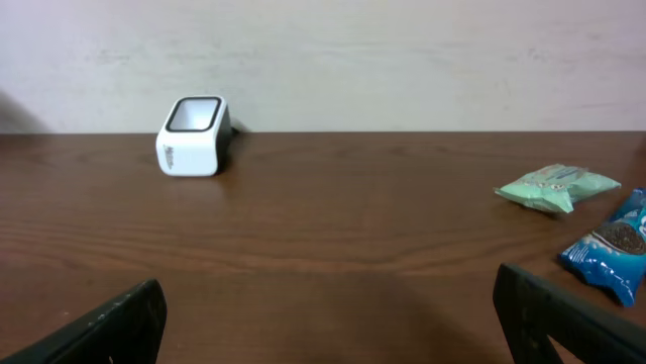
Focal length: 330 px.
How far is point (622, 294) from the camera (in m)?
0.270
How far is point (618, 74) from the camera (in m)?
0.534
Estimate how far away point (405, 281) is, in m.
0.307
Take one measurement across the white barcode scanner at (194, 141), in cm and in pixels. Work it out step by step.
Physical size ≈ 12.4 cm
Edge pixels: (194, 96), (194, 175)
Apparent size = 175 − 96 = 79 px
